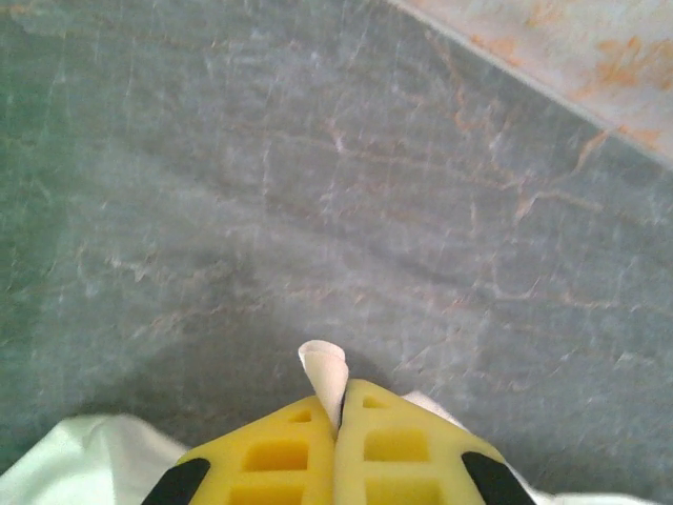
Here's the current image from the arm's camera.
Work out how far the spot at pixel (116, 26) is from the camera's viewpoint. 22.4 centimetres
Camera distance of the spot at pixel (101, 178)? 22.1 centimetres
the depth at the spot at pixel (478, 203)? 27.7 centimetres
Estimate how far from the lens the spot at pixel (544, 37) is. 26.8 centimetres
